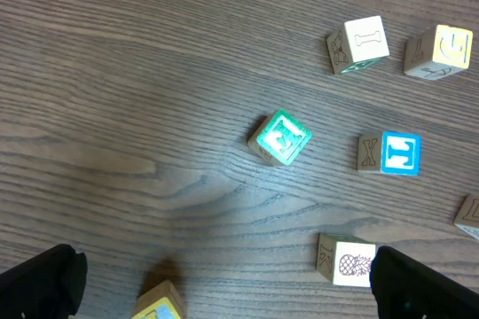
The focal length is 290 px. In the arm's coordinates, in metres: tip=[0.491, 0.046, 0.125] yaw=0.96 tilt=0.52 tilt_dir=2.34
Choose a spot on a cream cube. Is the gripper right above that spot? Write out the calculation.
Cream cube: at (439, 50)
Where the gripper would land: (198, 213)
Offset right in the picture ~ 0.177 m
Offset up in the picture ~ 0.127 m
Picture right, in the arm's axes = (cos(yaw), sin(yaw)) = (cos(0.96), sin(0.96)) = (0.574, 0.819)
Picture up, in the arm's axes = (-sin(yaw), cos(yaw)) = (-0.819, 0.574)
Move = offset right * picture right + offset up * picture up = 0.177 * (0.574, 0.819) + 0.127 * (-0.819, 0.574) = (-0.002, 0.218) m
New position = tip + move = (0.491, 0.046) + (-0.002, 0.218) = (0.489, 0.264) m
Distance to move = sqrt((-0.002)**2 + 0.218**2) = 0.218 m
Lined up (within 0.02 m)? 0.218 >= 0.02, so no
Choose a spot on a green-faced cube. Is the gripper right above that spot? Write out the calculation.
Green-faced cube: at (277, 142)
Where the gripper would land: (198, 213)
Offset right in the picture ~ 0.052 m
Offset up in the picture ~ 0.053 m
Picture right, in the arm's axes = (cos(yaw), sin(yaw)) = (cos(0.96), sin(0.96)) = (0.574, 0.819)
Picture up, in the arm's axes = (-sin(yaw), cos(yaw)) = (-0.819, 0.574)
Move = offset right * picture right + offset up * picture up = 0.052 * (0.574, 0.819) + 0.053 * (-0.819, 0.574) = (-0.014, 0.073) m
New position = tip + move = (0.491, 0.046) + (-0.014, 0.073) = (0.477, 0.119) m
Distance to move = sqrt((-0.014)**2 + 0.073**2) = 0.074 m
Lined up (within 0.02 m)? 0.074 >= 0.02, so no
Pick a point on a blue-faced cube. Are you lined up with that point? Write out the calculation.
Blue-faced cube: at (388, 149)
Where the gripper would land: (198, 213)
Offset right in the picture ~ 0.135 m
Offset up in the picture ~ 0.050 m
Picture right, in the arm's axes = (cos(yaw), sin(yaw)) = (cos(0.96), sin(0.96)) = (0.574, 0.819)
Picture up, in the arm's axes = (-sin(yaw), cos(yaw)) = (-0.819, 0.574)
Move = offset right * picture right + offset up * picture up = 0.135 * (0.574, 0.819) + 0.050 * (-0.819, 0.574) = (0.037, 0.139) m
New position = tip + move = (0.491, 0.046) + (0.037, 0.139) = (0.528, 0.185) m
Distance to move = sqrt(0.037**2 + 0.139**2) = 0.144 m
Lined up (within 0.02 m)? 0.144 >= 0.02, so no
